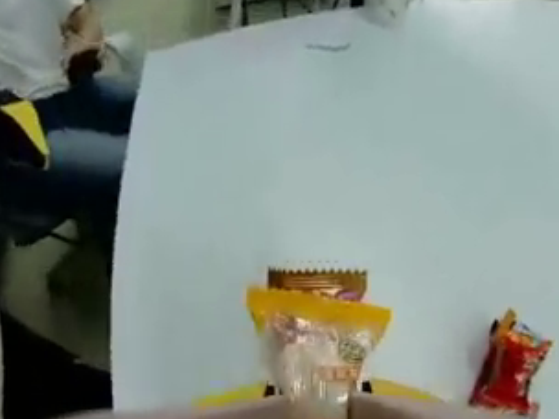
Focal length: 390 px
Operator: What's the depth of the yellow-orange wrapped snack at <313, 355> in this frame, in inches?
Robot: approx. 4.5 inches
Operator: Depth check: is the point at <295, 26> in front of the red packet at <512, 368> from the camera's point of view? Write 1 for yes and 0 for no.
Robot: 0
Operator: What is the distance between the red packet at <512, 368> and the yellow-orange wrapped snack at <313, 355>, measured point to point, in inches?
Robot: approx. 5.4 inches
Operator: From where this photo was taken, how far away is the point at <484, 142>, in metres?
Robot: approx. 0.346 metres
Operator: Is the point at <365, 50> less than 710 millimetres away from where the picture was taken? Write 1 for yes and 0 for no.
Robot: 1
